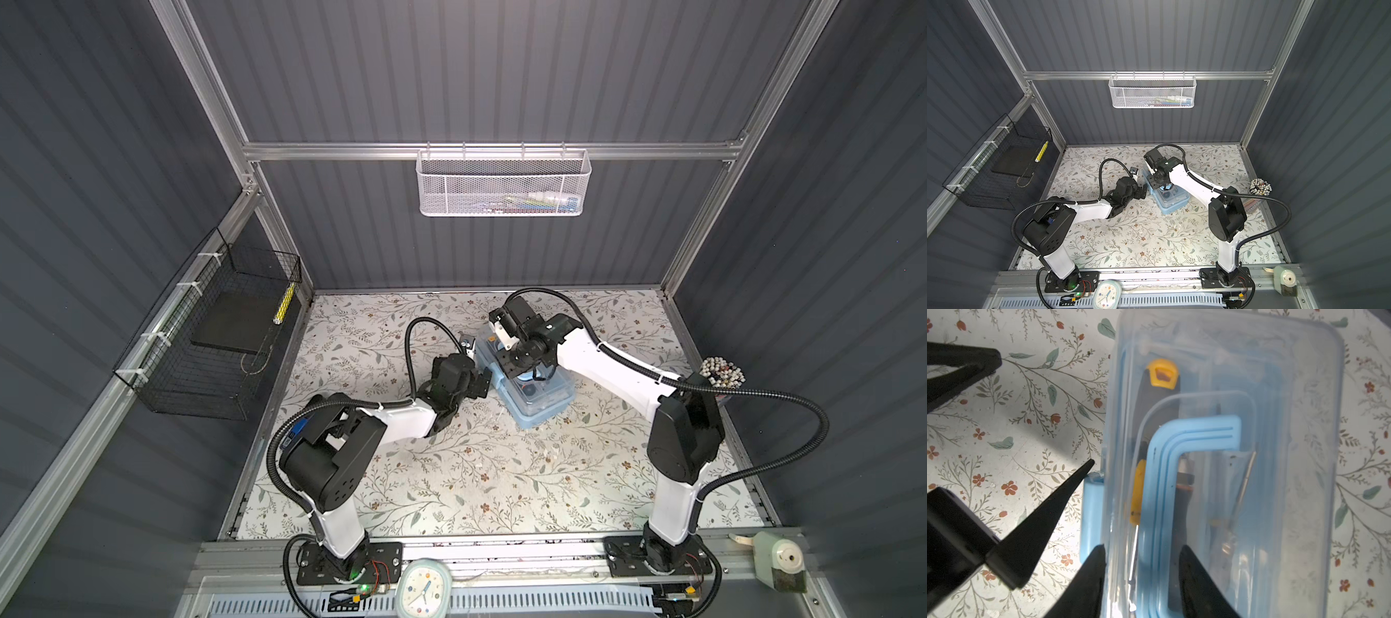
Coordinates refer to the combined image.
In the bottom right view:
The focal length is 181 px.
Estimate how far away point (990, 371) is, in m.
0.135
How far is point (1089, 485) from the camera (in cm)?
11.3
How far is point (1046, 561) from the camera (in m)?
0.217
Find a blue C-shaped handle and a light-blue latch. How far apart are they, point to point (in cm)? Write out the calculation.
Blue C-shaped handle: pixel (1173, 441), depth: about 10.2 cm
Light-blue latch: pixel (1091, 508), depth: about 11.3 cm
Difference across the image: about 6.3 cm
Depth difference = 11.3 - 10.2 = 1.1 cm
Straight-line distance = sqrt(difference across the image^2 + depth difference^2) = sqrt(6.3^2 + 1.1^2) = 6.4 cm
